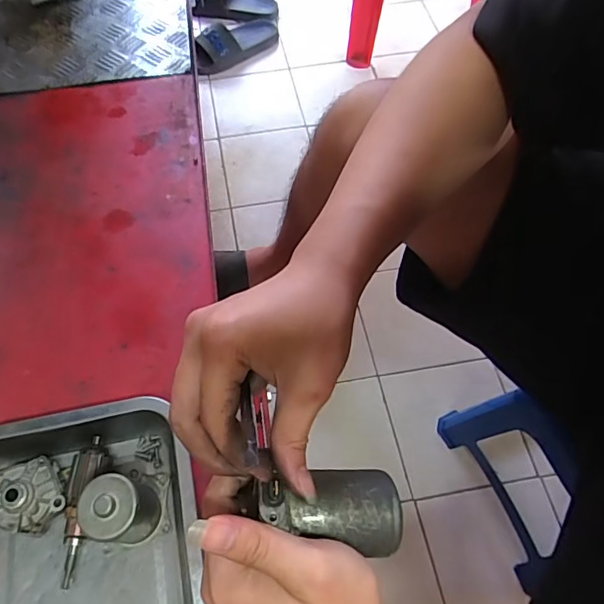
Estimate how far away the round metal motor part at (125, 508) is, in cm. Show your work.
Edge pixels: (76, 510), (163, 510)
True span: about 7.2 cm
Apparent span = 163 - 76 = 87 px
Focal length: about 490 px
Distance from the camera = focal length * true span / apparent span = 490 * 7.2 / 87 = 40.6 cm
